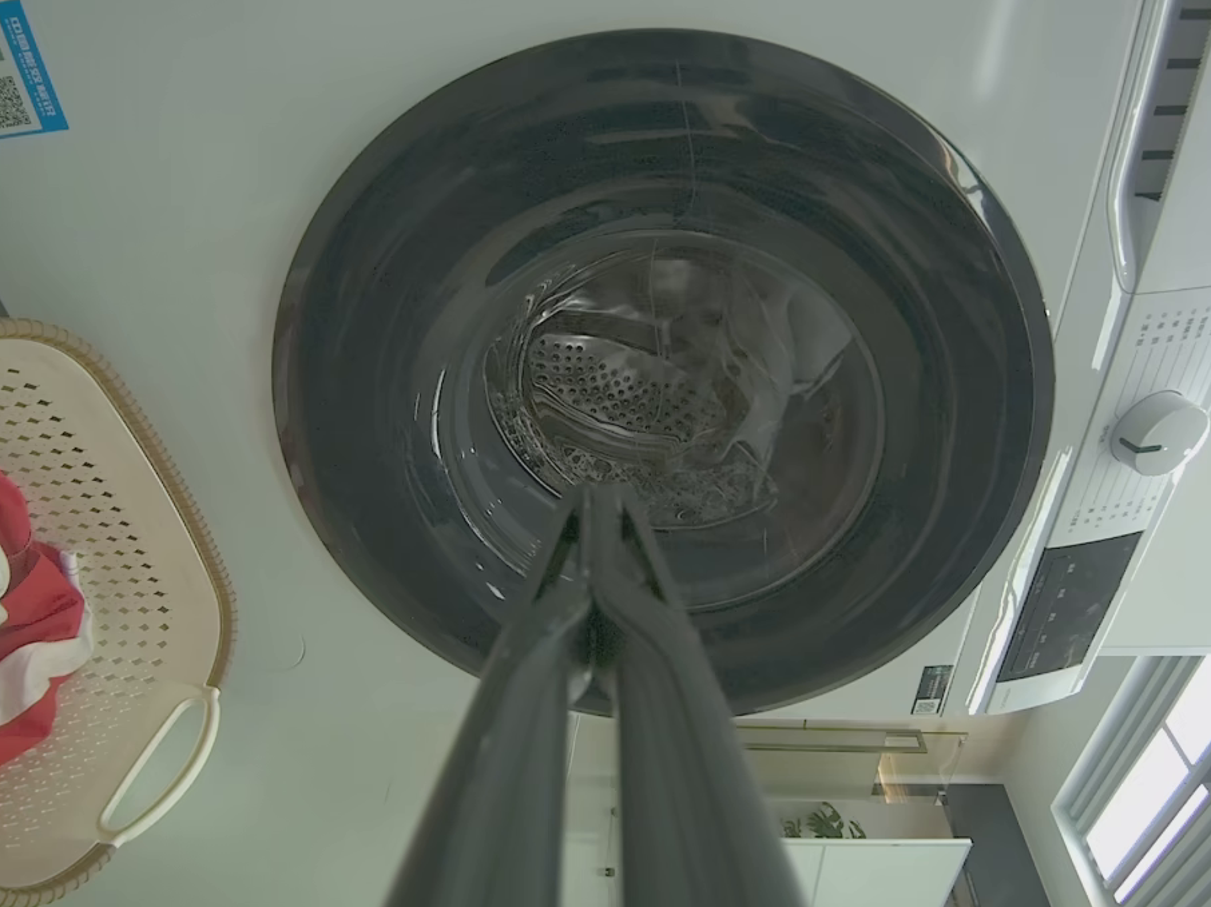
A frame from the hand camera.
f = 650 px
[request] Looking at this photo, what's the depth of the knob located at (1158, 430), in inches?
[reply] about 15.3 in
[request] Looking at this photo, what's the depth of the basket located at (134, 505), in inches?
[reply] about 17.0 in
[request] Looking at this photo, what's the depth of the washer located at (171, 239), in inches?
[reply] about 15.1 in
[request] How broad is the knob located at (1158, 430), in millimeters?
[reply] about 47 mm
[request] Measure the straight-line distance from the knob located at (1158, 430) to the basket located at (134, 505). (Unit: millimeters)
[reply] about 663 mm
